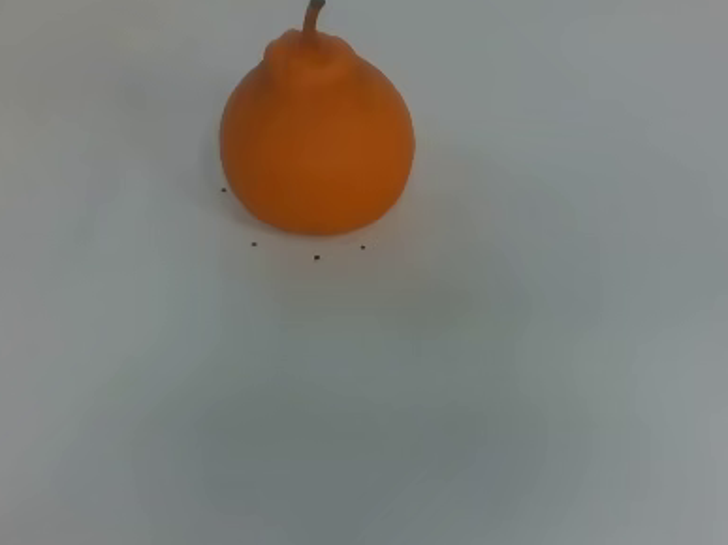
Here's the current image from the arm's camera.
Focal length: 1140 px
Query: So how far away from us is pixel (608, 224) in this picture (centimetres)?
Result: About 52 cm
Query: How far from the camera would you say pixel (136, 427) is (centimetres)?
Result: About 43 cm
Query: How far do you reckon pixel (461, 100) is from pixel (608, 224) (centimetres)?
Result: About 11 cm
